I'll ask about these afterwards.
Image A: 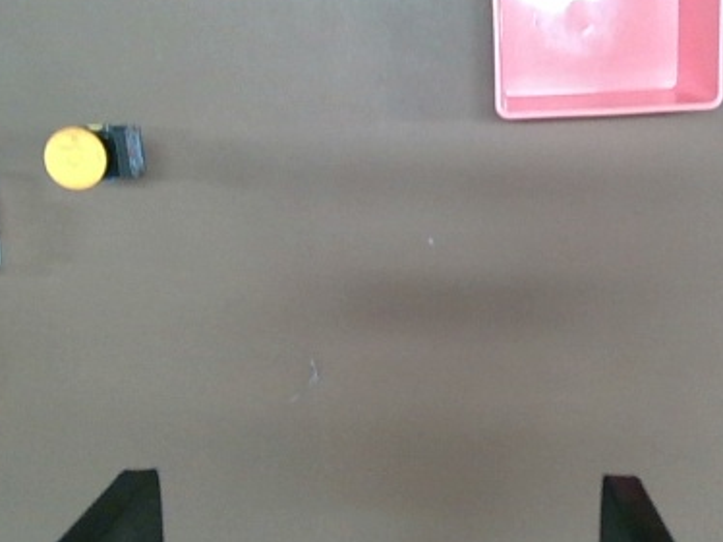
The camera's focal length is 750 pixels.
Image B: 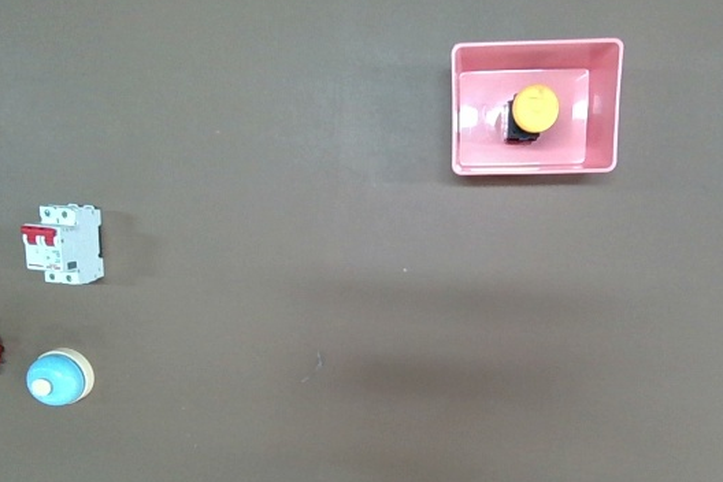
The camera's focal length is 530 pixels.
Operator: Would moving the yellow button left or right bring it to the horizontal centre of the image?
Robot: left
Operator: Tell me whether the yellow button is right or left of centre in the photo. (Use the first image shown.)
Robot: left
